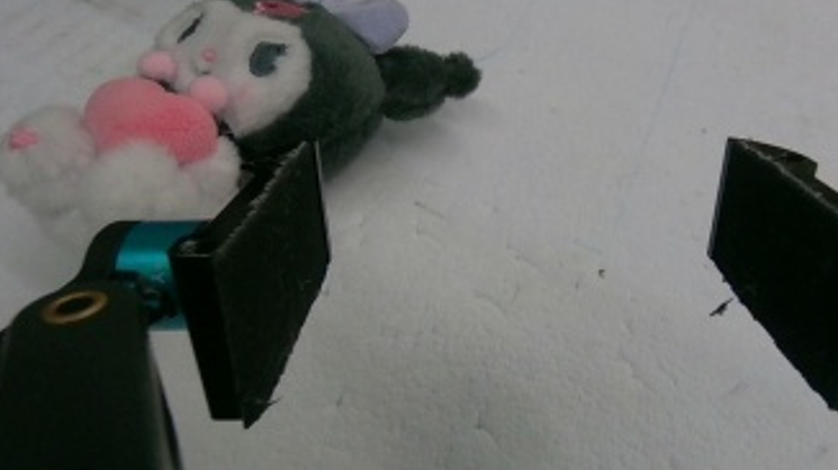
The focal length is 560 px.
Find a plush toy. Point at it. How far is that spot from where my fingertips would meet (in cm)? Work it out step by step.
Where the fingertips would meet: at (519, 237), depth ~ 11.2 cm
Plush toy: at (276, 70), depth ~ 15.0 cm
Ahead = object depth - fingertip depth = 15.0 - 11.2 = 3.8 cm
Right of the fingertips ~ -6.2 cm
Down from the fingertips ~ -4.3 cm
Distance = sqrt(ahead**2 + right**2 + down**2) = sqrt(3.8**2 + (-6.2)**2 + (-4.3)**2) = 8.4 cm
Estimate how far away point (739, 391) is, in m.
0.163
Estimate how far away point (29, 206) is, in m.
0.129
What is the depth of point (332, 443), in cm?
14.2
